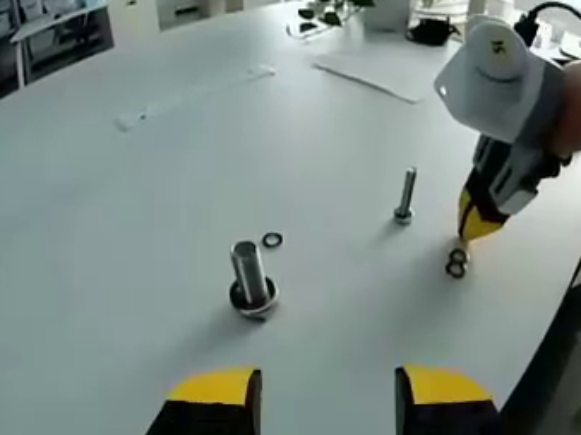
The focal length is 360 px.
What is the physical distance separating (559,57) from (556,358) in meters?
1.098

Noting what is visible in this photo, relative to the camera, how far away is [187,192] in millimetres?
396

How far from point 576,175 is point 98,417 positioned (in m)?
0.612

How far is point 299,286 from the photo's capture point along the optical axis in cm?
29.7

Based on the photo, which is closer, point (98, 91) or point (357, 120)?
point (357, 120)

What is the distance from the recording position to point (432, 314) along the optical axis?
0.880 feet

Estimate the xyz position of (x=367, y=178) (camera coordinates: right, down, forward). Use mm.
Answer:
(86, -43, 397)

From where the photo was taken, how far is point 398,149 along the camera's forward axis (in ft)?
1.439

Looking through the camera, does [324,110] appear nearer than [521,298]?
No

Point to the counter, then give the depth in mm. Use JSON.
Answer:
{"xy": [93, 206], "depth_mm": 389}

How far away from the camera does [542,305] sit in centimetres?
26.0

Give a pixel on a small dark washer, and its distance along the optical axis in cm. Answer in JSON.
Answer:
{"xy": [273, 242], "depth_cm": 33.6}

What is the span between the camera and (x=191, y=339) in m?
0.265

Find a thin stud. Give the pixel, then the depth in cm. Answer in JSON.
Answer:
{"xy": [405, 196], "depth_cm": 32.4}

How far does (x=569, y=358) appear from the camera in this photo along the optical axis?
0.745ft

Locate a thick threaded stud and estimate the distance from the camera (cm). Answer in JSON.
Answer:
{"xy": [249, 273], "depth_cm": 24.6}

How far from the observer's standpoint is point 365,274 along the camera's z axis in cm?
30.2

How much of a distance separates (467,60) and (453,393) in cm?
19.0

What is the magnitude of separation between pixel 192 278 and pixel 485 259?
26.9 cm

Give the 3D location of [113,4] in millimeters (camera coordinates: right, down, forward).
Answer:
(-1459, -1684, 2298)

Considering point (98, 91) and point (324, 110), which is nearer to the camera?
point (324, 110)
